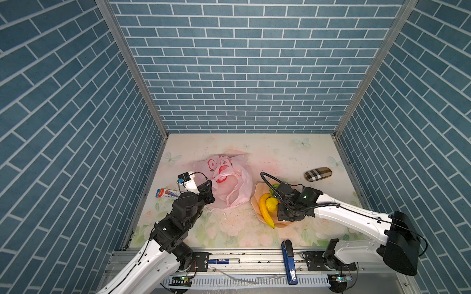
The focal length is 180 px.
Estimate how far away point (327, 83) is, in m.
0.99
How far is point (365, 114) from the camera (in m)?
1.00
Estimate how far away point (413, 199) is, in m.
0.71
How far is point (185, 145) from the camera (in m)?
1.18
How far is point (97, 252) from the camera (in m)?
0.69
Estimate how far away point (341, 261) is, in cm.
63.1
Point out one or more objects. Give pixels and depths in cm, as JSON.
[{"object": "pen refill box", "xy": [160, 192], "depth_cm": 94.1}, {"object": "blue stapler", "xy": [287, 244], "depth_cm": 76.4}]
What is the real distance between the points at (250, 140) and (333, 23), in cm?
73.6
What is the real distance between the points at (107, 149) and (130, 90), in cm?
34.2
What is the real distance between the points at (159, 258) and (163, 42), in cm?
86.9
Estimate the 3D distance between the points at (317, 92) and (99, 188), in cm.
113.4
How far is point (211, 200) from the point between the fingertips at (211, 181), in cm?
10.9
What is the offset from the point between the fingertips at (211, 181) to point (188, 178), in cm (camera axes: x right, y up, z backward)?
-6.3, 3.1, 10.5
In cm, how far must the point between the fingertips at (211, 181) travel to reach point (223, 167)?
15.9
